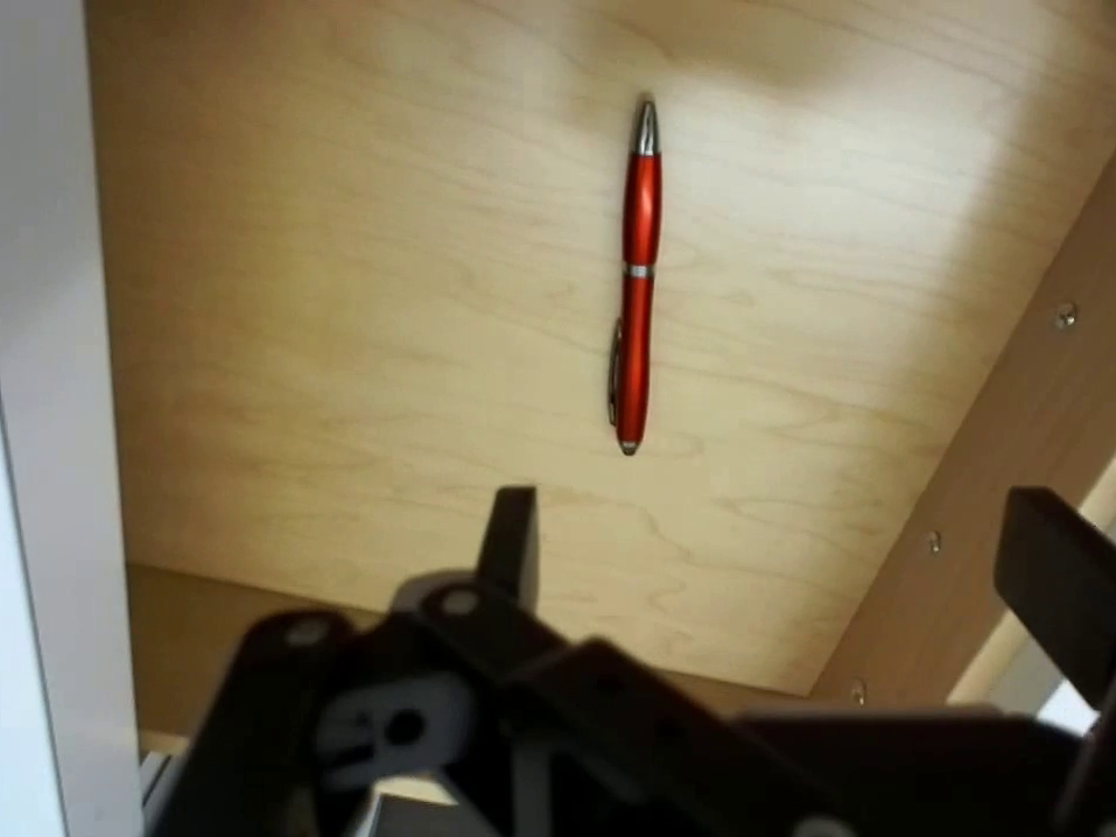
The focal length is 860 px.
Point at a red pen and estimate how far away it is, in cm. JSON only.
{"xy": [638, 280], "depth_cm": 30.8}
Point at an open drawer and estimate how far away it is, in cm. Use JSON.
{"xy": [353, 290], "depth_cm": 32.3}
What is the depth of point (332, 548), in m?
0.391
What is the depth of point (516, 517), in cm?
14.2
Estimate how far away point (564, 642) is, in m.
0.100
